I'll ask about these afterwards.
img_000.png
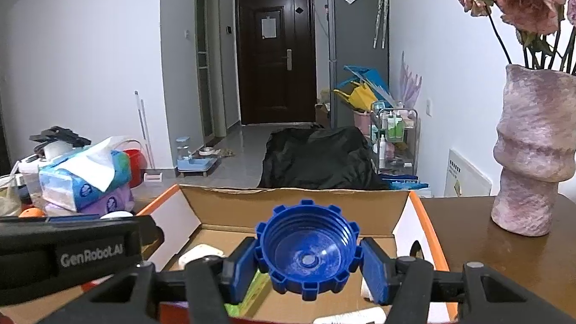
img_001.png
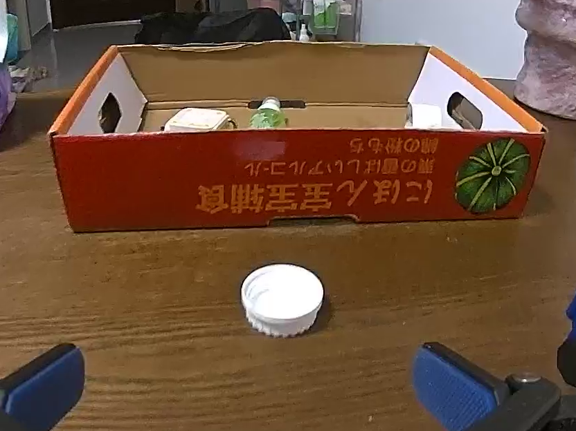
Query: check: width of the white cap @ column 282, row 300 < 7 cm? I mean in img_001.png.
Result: yep
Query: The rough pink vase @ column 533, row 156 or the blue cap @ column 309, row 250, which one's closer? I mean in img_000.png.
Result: The blue cap is nearer.
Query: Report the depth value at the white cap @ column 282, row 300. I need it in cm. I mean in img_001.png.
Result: About 25.5 cm from the camera.
